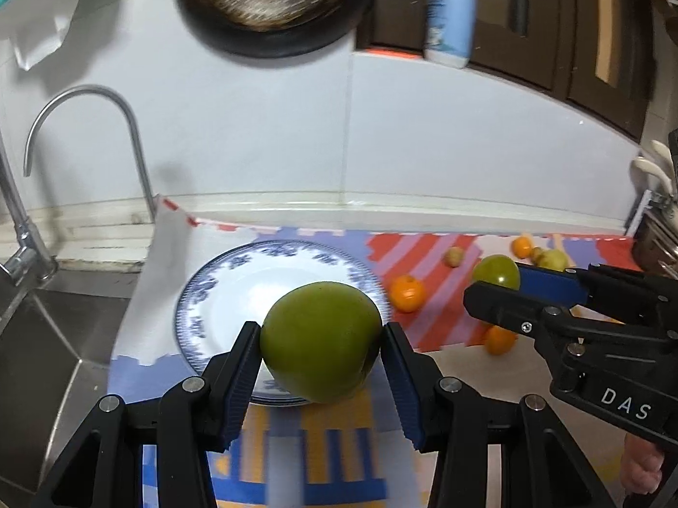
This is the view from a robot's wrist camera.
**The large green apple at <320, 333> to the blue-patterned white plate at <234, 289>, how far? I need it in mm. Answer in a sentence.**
The 3D distance between the large green apple at <320, 333> and the blue-patterned white plate at <234, 289> comes to 242 millimetres.

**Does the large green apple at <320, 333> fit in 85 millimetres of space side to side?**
Yes.

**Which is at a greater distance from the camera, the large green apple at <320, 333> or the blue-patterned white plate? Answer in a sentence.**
Given the large green apple at <320, 333> and the blue-patterned white plate, the farther one from the lens is the blue-patterned white plate.

